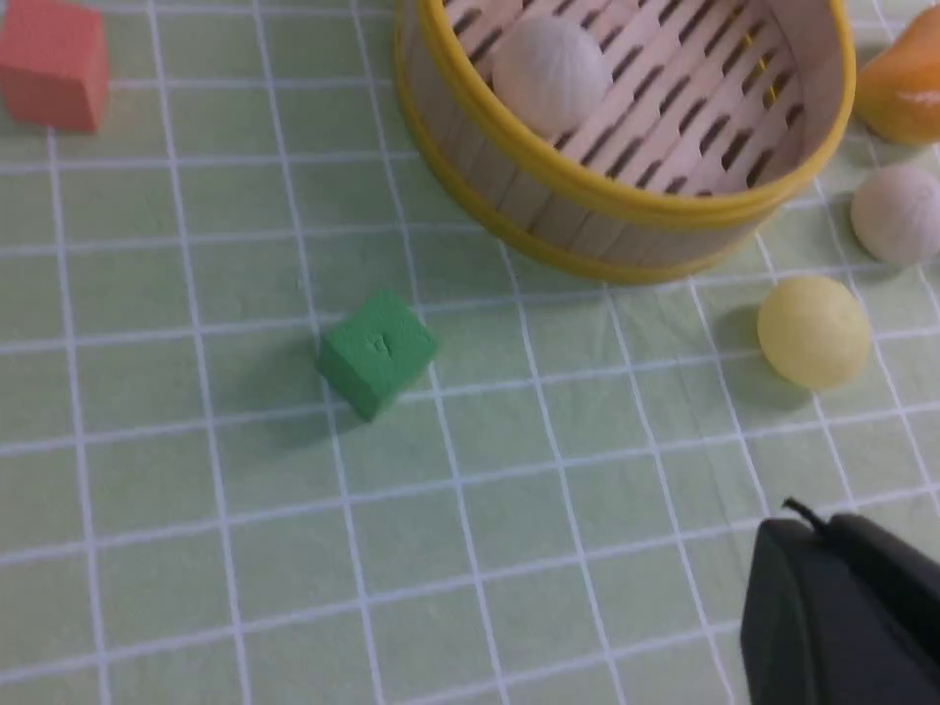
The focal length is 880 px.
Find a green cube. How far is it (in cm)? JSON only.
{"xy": [379, 349], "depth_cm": 35.3}
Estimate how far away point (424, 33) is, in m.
0.385
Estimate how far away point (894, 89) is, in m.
0.485
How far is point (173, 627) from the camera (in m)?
0.329
